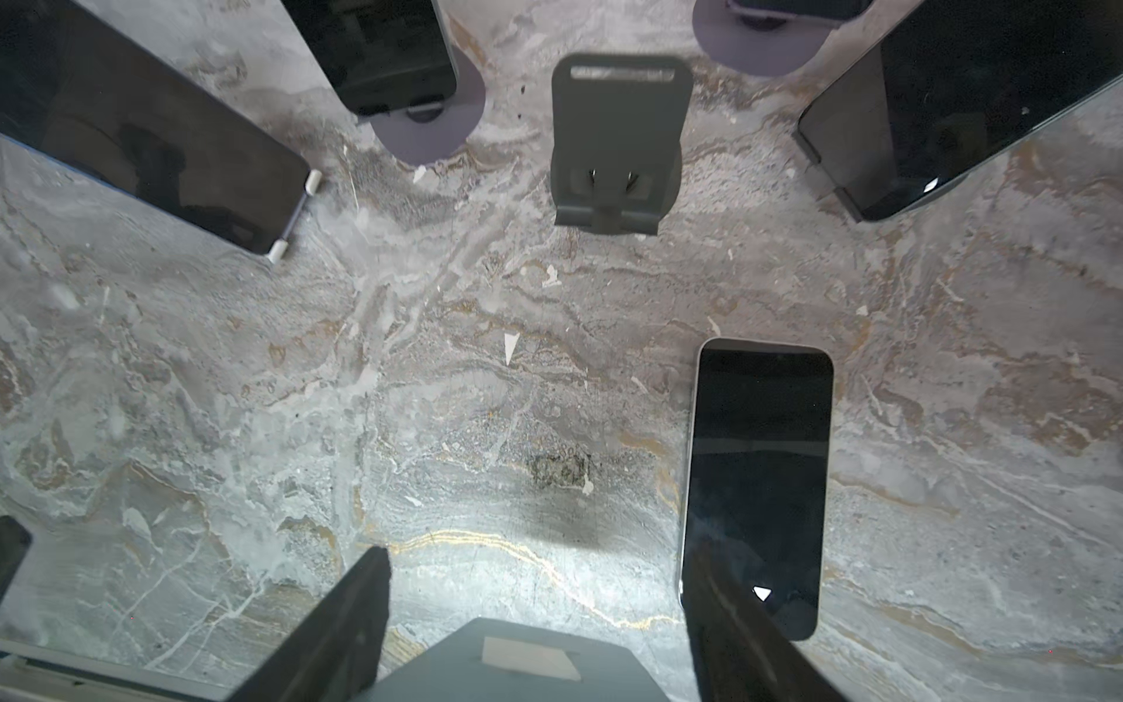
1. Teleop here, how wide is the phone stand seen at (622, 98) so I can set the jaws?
5.5 centimetres.
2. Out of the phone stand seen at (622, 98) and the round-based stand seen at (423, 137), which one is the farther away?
The round-based stand.
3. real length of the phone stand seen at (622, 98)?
8.2 centimetres.
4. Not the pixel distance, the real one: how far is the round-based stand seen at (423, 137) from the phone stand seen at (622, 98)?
17.1 centimetres.
